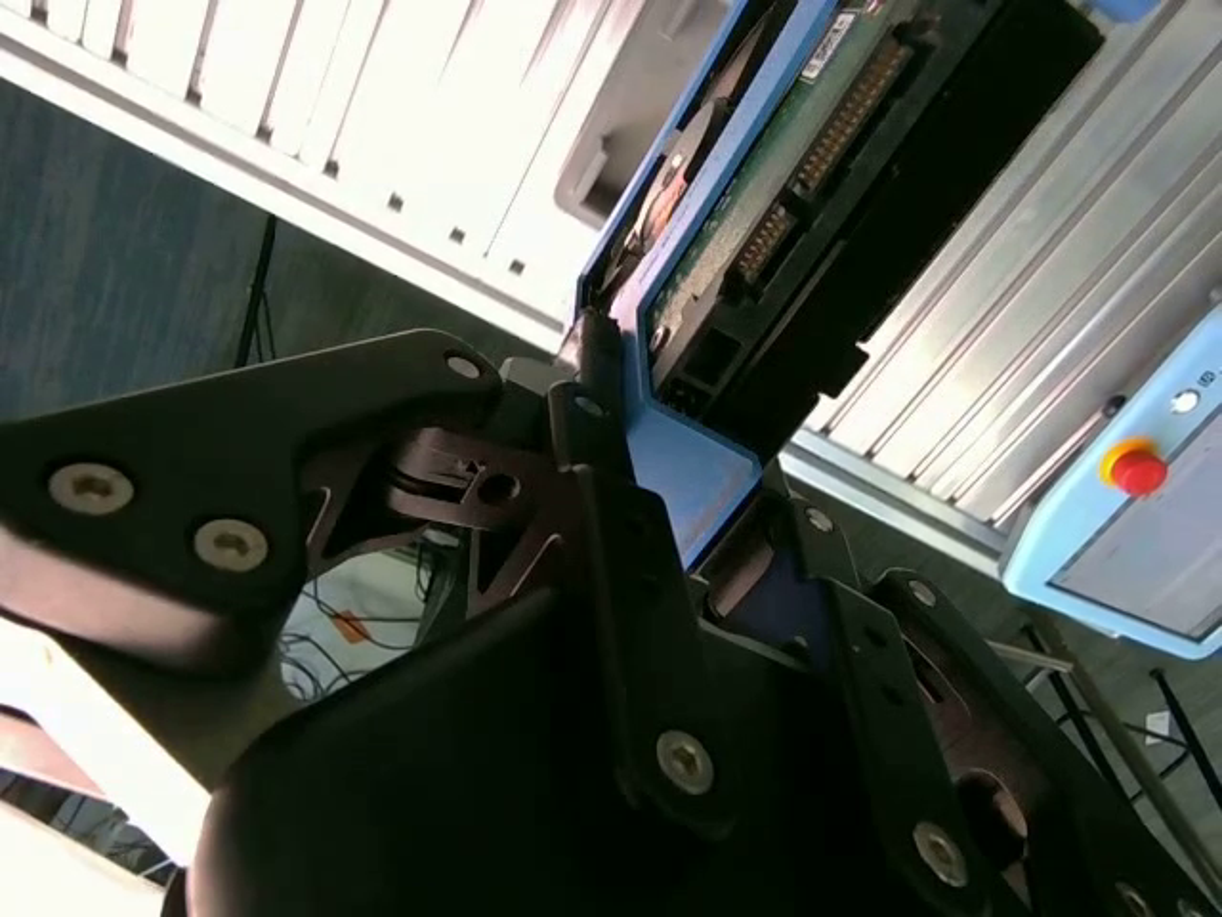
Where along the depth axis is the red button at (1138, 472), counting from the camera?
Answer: 47.2 centimetres, roughly.
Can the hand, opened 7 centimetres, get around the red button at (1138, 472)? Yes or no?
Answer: Yes
